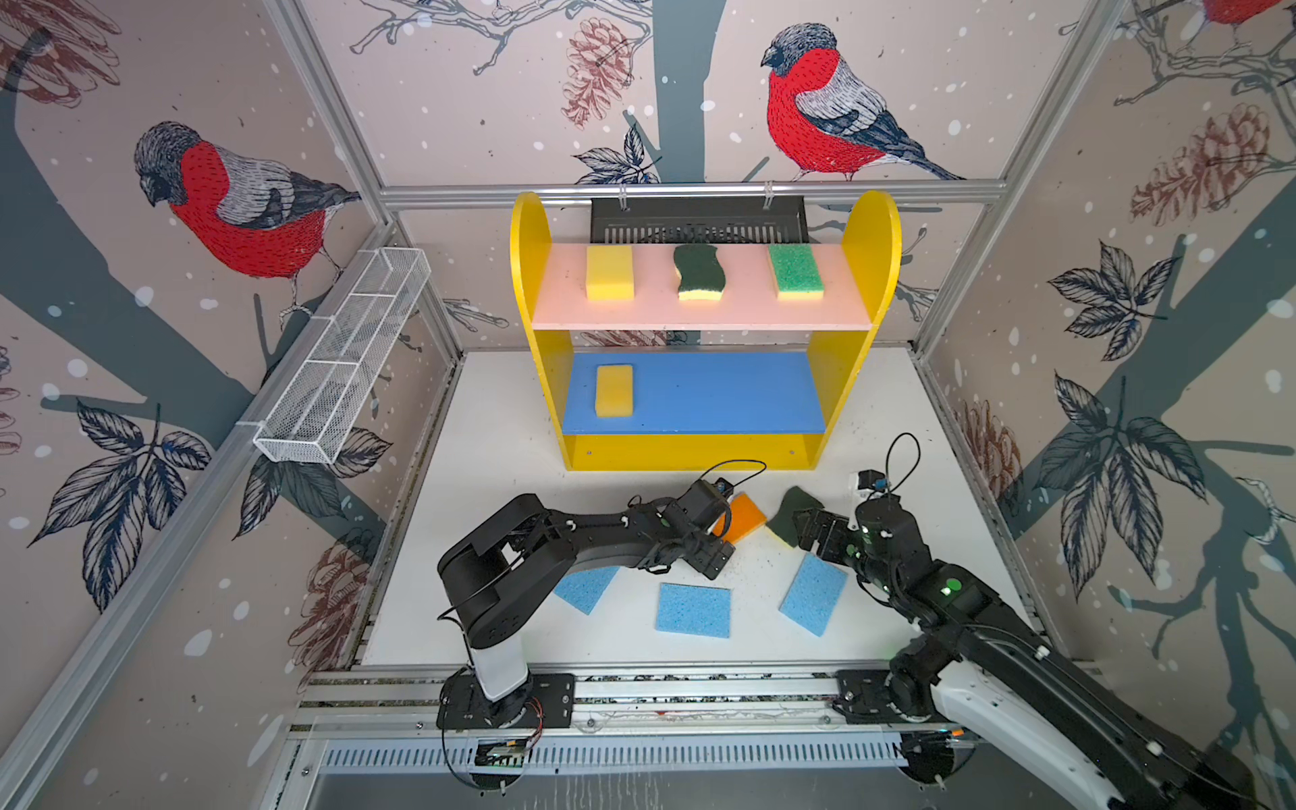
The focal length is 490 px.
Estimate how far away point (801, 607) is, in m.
0.824
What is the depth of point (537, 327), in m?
0.718
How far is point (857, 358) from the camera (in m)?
0.753
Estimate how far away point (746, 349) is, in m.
1.273
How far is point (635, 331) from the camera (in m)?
1.248
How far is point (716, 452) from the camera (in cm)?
102.8
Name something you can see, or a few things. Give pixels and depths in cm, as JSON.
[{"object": "yellow orange-tinted sponge", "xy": [613, 383], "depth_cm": 94.6}]
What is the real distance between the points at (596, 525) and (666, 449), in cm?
48.1
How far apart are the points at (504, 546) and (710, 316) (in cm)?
41.3
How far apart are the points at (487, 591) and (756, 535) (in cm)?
57.4
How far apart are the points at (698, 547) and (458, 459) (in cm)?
55.3
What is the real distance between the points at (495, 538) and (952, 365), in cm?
108.6
